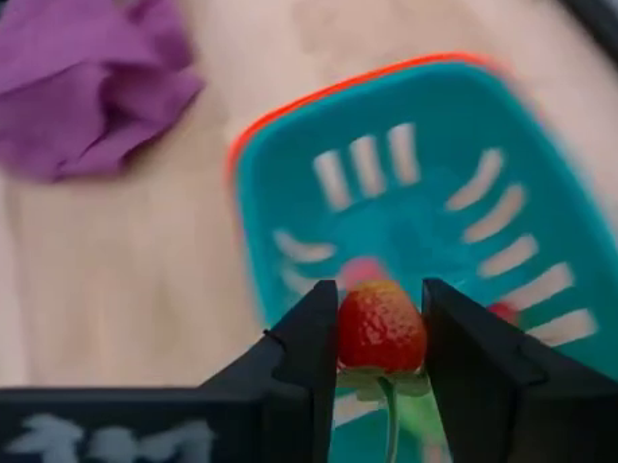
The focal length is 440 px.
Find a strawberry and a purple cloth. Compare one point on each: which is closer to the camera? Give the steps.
Strawberry: pixel (381, 327), depth ≈ 9.2 cm
Purple cloth: pixel (82, 88), depth ≈ 32.8 cm
Compare the depths: 9.2 < 32.8
Answer: strawberry
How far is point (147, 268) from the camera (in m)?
0.331
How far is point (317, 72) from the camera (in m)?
0.374
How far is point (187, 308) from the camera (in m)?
0.315
